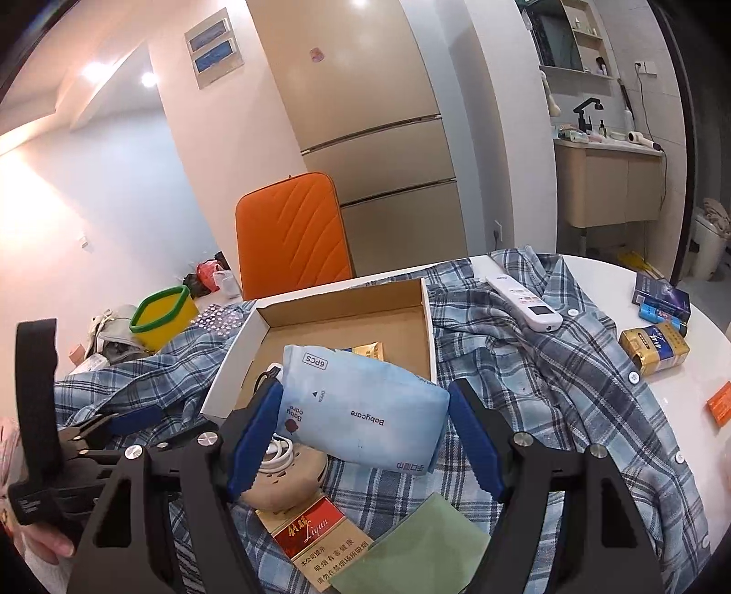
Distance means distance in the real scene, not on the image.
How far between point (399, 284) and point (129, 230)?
3.04m

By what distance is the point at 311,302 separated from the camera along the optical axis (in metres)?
0.37

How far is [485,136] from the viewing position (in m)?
1.04

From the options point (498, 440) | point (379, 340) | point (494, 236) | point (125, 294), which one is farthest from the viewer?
point (125, 294)

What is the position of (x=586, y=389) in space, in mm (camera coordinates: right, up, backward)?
(185, -68, -173)

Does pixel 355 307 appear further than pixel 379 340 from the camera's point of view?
Yes

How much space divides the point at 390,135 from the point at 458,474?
3.233ft

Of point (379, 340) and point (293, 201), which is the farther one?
point (293, 201)

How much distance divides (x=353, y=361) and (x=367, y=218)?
0.99 m

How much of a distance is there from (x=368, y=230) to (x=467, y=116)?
2.914 feet

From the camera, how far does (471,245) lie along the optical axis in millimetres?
1618

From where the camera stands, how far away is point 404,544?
13.0 centimetres

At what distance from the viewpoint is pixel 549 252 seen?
1.12 metres

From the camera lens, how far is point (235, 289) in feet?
7.79

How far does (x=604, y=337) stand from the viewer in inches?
7.92

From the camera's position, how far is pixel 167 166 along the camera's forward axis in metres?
2.35

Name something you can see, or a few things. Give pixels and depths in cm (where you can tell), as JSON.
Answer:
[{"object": "light blue Babycare tissue pack", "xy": [361, 407], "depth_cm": 11.2}, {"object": "dark box", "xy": [660, 297]}, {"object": "green cloth", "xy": [411, 553]}, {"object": "white remote", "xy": [523, 304], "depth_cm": 26.5}, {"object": "open cardboard box", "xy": [430, 329], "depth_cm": 25.9}, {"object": "red Liqun cigarette pack", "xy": [315, 539], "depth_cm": 14.4}]

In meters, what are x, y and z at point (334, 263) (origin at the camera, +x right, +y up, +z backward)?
(-0.068, 0.098, -0.613)
